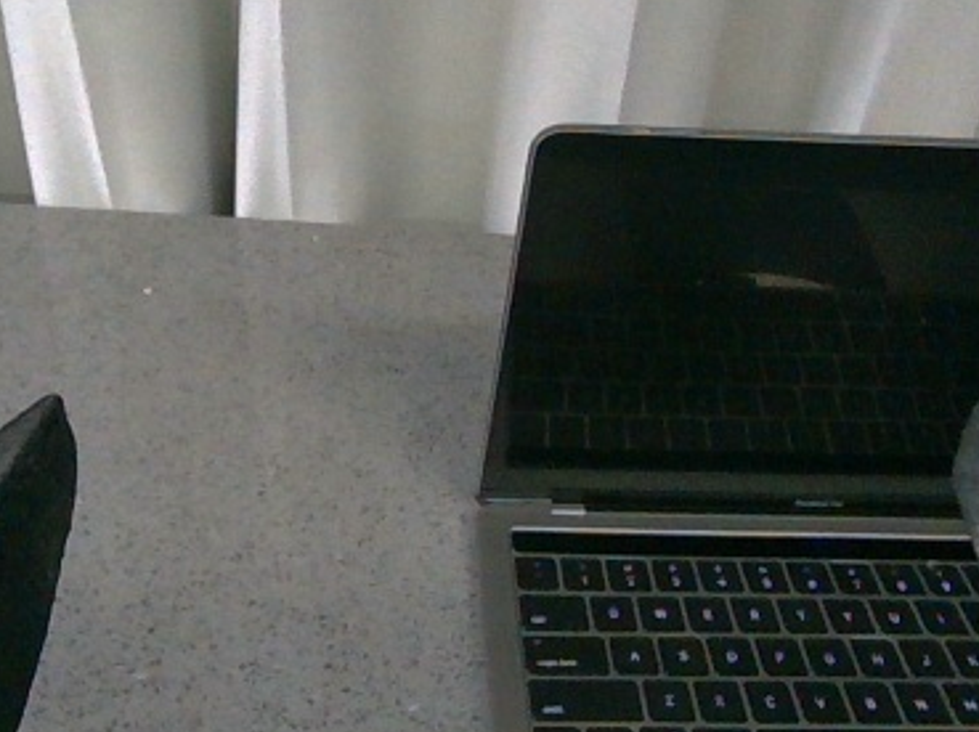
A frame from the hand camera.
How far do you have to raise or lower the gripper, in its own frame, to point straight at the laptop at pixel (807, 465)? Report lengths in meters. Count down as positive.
0.23

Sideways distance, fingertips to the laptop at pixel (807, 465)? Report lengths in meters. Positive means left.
-0.15

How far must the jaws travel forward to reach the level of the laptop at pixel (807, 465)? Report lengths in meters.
0.24

